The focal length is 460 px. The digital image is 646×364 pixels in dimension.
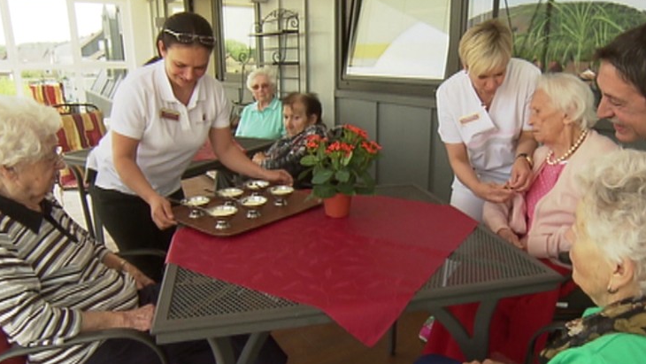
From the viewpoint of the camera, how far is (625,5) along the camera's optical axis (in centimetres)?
217

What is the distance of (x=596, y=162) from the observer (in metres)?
0.84

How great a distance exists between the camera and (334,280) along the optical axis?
1212 millimetres

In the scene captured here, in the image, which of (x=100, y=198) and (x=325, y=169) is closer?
(x=325, y=169)

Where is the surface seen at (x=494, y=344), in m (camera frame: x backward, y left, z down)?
(-1.66, -0.63, 0.60)

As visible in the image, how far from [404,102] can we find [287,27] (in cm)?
206

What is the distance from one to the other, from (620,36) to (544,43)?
5.08 ft

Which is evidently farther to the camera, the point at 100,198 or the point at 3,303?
the point at 100,198

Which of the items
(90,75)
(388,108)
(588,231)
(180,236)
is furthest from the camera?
(90,75)

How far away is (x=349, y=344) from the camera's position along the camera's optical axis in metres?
2.29

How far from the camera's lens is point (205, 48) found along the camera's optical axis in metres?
1.81

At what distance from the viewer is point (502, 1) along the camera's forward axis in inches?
111

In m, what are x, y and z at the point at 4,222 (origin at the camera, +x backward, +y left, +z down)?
(-1.30, 0.86, 0.11)

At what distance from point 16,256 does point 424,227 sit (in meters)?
1.21

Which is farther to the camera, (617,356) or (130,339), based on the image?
(130,339)

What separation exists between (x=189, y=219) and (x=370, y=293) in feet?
2.54

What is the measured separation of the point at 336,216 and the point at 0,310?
100cm

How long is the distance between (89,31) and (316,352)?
10.1 m

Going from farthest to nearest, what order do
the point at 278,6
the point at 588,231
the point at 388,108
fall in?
the point at 278,6 > the point at 388,108 > the point at 588,231

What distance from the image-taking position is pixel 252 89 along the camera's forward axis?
3.77 m

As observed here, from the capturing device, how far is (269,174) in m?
2.10

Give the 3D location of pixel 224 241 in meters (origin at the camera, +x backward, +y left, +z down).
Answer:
(-1.47, 0.31, 0.19)

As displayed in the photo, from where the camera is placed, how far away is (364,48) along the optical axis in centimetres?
410
